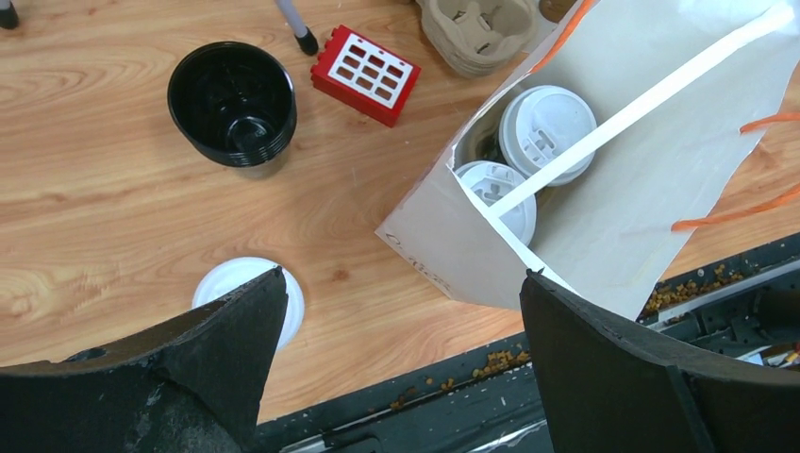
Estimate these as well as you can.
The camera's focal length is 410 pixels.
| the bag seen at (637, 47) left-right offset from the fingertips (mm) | 171 right |
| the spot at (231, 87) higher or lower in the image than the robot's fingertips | higher |
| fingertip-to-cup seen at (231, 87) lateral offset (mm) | 149 left |
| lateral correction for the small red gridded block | left |
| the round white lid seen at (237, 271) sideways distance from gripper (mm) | 152 left |
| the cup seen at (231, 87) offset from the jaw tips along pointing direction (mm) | 231 |
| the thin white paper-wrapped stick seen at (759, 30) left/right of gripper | right |
